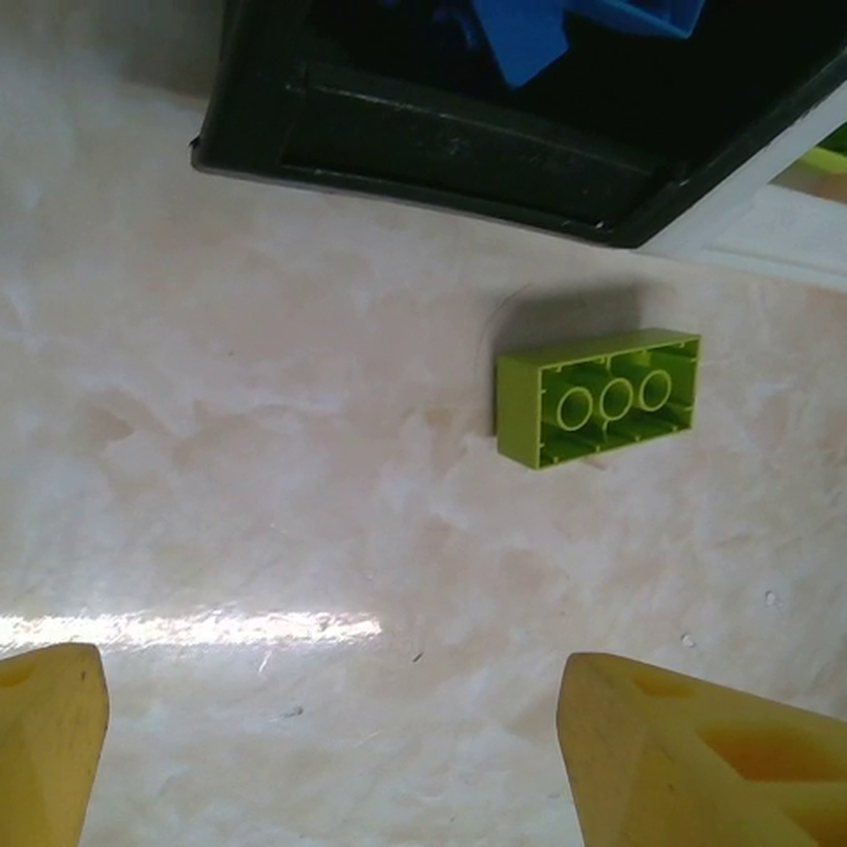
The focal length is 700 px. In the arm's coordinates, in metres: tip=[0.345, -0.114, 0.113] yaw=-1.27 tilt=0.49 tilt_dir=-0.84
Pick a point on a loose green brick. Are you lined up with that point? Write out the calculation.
Loose green brick: pixel (597, 397)
Going straight down, the gripper lands at: (165, 473)
Error right in the image ≈ 0.123 m
Error up in the image ≈ 0.014 m
Image right, in the arm's axes = (cos(yaw), sin(yaw)) = (cos(-1.27), sin(-1.27)) = (0.296, -0.955)
Image up, in the arm's axes = (-sin(yaw), cos(yaw)) = (0.955, 0.296)
Move = error right * image right + error up * image up = 0.123 * (0.296, -0.955) + 0.014 * (0.955, 0.296) = (0.050, -0.113) m
Target = tip + move = (0.345, -0.114) + (0.050, -0.113) = (0.395, -0.227) m
Distance to move = sqrt(0.050^2 + (-0.113)^2) = 0.124 m
Lined up (within 0.02 m)? 0.124 >= 0.02, so no
